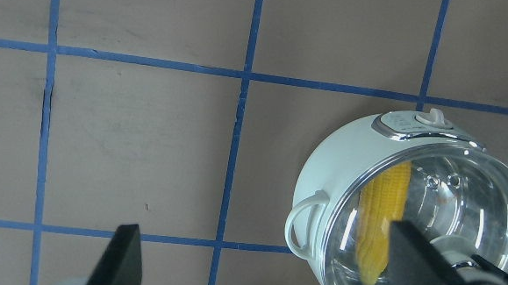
[INFO] the corn horizontal side vs hand: right
[INFO] approach-axis distance from the jaw tips to the corn: 297mm
